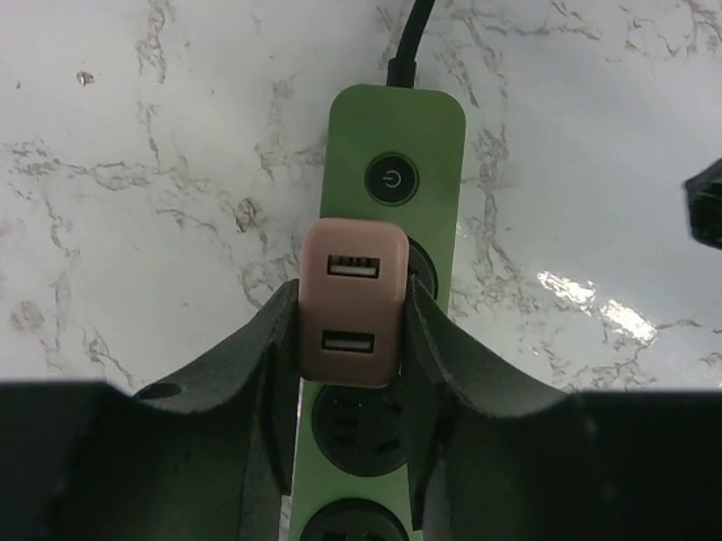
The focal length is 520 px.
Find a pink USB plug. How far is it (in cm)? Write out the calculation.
Position in the image: (354, 269)
Edges: (343, 384), (359, 221)
Apparent size = √((359 - 343)² + (384 - 221)²) = 164 px
Actual size ≈ 3.9 cm
Distance = focal length × actual size / apparent size = 520 × 3.9 / 164 = 12.4 cm
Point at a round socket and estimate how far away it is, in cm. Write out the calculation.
Position in the image: (345, 520)
Edges: (309, 520), (399, 520)
Apparent size = 399 - 309 = 90 px
Actual size ≈ 3.0 cm
Distance = focal length × actual size / apparent size = 520 × 3.0 / 90 = 17.3 cm
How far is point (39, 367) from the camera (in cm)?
20.1
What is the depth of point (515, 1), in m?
0.20
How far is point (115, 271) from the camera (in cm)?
20.0
